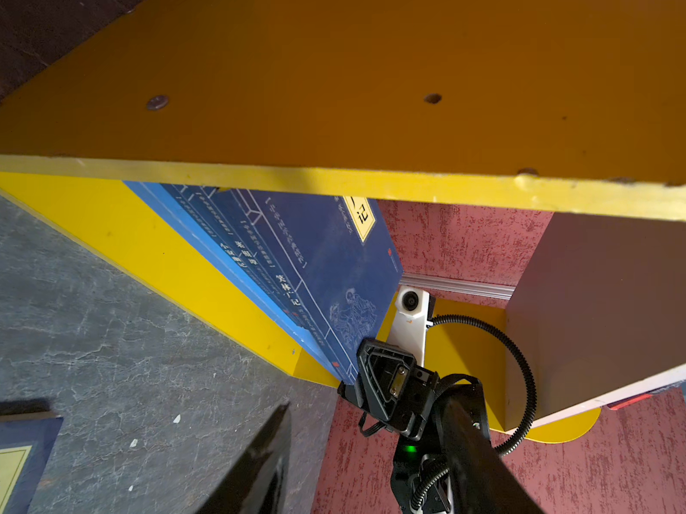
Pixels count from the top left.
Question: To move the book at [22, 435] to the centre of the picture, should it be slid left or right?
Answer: Right

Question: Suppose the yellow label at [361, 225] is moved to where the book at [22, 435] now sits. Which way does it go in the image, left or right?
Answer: Left

